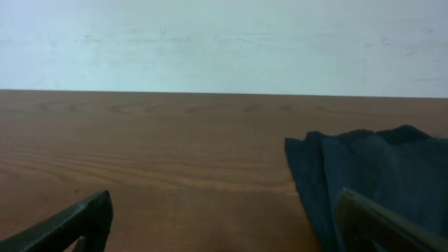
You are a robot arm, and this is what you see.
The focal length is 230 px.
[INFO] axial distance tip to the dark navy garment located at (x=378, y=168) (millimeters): 203
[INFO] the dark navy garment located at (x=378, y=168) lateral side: right
